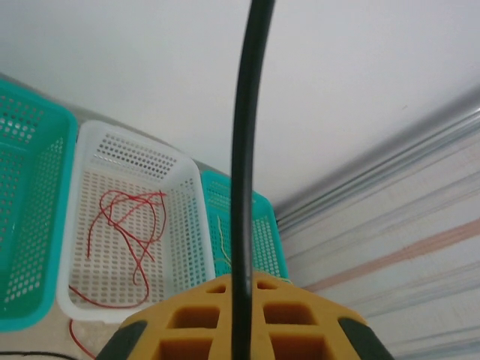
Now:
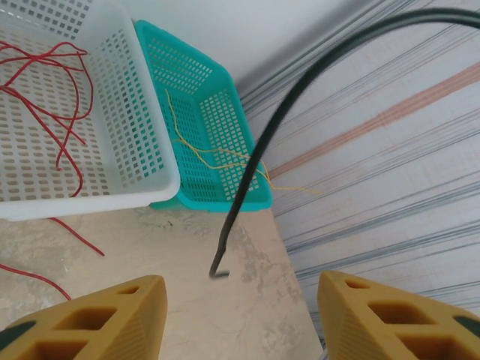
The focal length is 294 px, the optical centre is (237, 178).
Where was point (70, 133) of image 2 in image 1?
[145, 252]
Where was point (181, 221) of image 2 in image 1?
hidden
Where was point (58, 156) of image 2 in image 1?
[135, 269]
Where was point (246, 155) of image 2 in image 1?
[277, 276]
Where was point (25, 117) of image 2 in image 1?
[120, 240]
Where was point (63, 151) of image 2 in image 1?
[138, 265]
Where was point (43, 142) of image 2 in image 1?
[127, 258]
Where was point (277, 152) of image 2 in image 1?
[312, 270]
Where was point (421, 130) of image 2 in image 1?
[446, 269]
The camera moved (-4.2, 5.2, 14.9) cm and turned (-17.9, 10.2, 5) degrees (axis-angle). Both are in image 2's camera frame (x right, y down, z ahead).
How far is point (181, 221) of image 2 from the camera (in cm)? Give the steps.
Match in image 1: hidden, so can't triangulate
Estimated depth ≈ 52.9 cm
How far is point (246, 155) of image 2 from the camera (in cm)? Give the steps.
Match in image 1: (277, 276)
Lens distortion: small
Corrected for the turn = (277, 276) rotated by (17.9, -10.2, -5) degrees = (227, 179)
Parallax in y = 179 - 155 = 24 px
Pixels from centre = 179 - 178 = 1 px
Depth = (focal length * move down - pixels from centre * move ahead) / parallax = (294 * 5.2 - 1 * 14.9) / 24 = (1528.8 - 14.9) / 24 = 1513.9 / 24 = 63.1 cm
